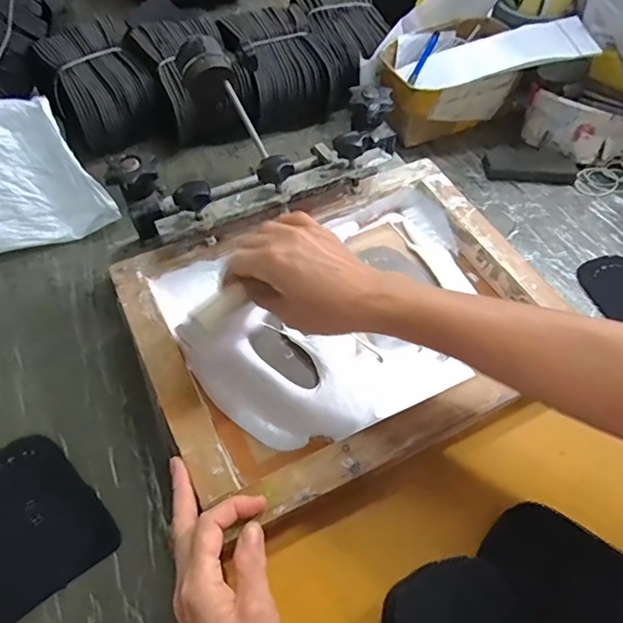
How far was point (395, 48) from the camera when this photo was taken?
69.2 centimetres

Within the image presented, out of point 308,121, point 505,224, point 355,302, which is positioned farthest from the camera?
point 308,121

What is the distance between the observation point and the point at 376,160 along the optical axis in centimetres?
49.2

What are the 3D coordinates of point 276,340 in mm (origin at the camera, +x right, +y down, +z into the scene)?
(-32, 27, 450)

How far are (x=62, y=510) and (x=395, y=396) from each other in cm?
29.6

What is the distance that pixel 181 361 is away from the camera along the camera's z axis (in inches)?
16.00

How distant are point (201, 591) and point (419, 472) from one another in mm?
177

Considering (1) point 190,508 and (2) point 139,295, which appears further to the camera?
(2) point 139,295

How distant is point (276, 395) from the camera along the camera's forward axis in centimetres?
41.4

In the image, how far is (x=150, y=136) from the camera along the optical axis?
2.221 ft

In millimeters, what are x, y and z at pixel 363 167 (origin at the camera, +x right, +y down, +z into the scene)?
(52, -144, 493)

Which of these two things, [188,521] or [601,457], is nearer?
[188,521]

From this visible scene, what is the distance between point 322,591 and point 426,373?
0.599ft

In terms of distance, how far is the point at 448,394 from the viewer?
15.41 inches

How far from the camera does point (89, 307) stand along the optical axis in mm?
541

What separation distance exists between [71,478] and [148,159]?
0.964 ft

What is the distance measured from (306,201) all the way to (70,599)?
40.2cm

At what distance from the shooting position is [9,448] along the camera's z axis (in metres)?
0.45

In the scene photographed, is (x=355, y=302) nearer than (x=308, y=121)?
Yes

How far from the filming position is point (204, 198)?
0.43 meters

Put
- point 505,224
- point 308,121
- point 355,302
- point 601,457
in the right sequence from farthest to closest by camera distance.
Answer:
point 308,121 > point 505,224 > point 601,457 > point 355,302

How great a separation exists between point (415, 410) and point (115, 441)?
0.896 feet

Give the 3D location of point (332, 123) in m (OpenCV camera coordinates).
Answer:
(0.030, -0.265, 0.701)
